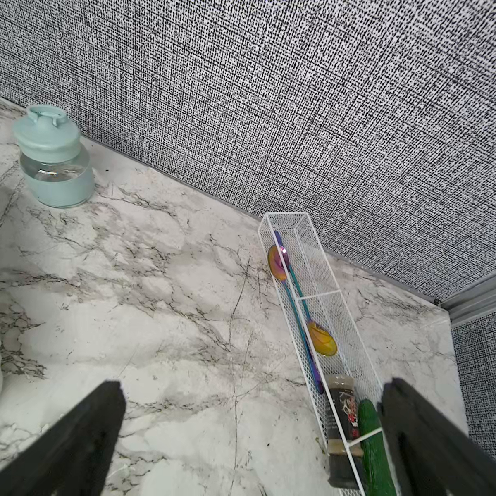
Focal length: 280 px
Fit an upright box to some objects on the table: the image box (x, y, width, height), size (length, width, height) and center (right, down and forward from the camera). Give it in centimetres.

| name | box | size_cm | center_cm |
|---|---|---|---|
| light blue jar | [13, 105, 81, 103] | [7.6, 7.1, 11.7] | [-25.5, -9.7, 37.5] |

